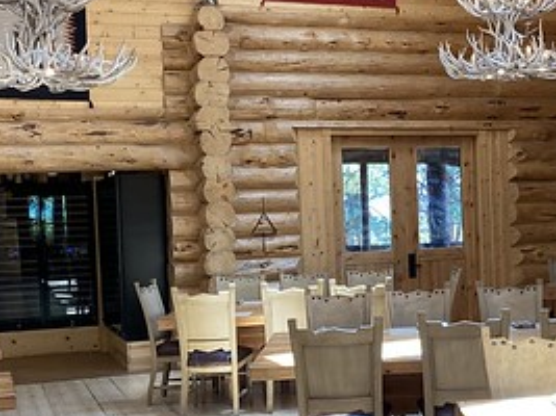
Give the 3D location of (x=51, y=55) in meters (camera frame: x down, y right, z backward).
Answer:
(-1.07, -1.57, -6.95)

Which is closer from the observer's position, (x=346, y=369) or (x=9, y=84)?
(x=346, y=369)

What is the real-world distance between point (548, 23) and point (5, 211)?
22.2 ft

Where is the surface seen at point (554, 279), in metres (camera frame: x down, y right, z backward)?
(0.75, 2.88, -9.40)

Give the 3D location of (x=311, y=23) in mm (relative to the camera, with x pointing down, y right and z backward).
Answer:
(-2040, 389, -10477)

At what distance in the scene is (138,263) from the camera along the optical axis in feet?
33.5

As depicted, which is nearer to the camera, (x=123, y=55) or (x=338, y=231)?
(x=123, y=55)

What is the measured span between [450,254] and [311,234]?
1771 millimetres

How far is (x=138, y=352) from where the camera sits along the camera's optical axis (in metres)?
9.89

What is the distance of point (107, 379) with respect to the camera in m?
9.49

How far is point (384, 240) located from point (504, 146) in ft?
6.25

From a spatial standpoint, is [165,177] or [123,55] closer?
[123,55]

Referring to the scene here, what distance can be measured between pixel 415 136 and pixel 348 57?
1221mm

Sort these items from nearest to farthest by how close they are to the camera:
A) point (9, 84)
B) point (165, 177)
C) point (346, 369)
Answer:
point (346, 369)
point (9, 84)
point (165, 177)

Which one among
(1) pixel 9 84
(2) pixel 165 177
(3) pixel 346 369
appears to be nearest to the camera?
(3) pixel 346 369

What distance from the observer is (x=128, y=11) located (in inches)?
392

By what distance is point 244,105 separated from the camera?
1025cm

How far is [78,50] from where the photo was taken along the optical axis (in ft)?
31.7

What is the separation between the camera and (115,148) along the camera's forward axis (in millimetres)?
9931

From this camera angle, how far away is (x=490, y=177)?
1107cm

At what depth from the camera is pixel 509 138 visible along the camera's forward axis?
1106 cm

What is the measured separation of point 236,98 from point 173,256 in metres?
1.82

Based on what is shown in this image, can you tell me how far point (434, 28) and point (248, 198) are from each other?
9.72 ft
